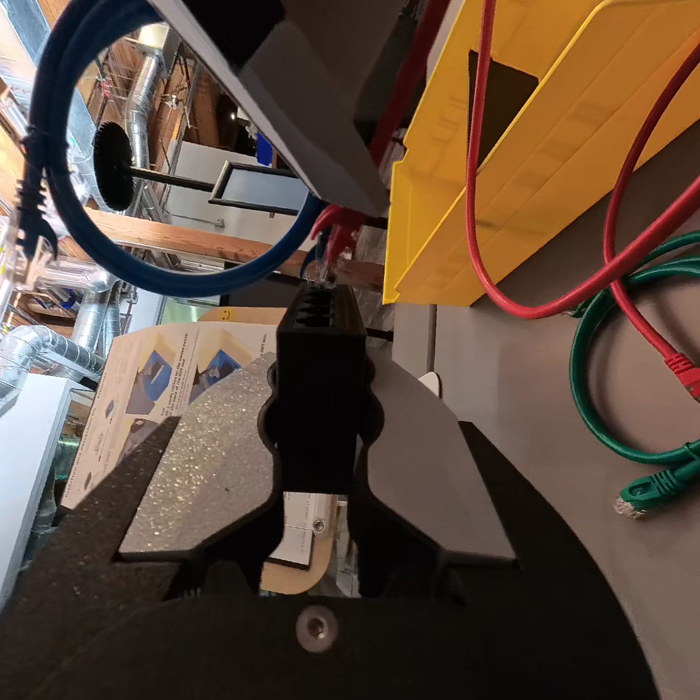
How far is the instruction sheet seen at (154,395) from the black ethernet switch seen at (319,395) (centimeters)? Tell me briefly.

approx 46.5 centimeters

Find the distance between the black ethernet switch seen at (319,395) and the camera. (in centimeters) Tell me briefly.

Roughly 9.8 centimeters from the viewpoint.

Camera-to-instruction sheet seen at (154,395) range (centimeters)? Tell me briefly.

47.3 centimeters.

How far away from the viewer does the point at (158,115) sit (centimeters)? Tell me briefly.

Roughly 472.7 centimeters from the viewpoint.

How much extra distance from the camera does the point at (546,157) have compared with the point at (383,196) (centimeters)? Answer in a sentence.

Depth difference is 13.7 centimeters.

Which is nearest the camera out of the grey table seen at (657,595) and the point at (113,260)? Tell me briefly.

The point at (113,260), I think.

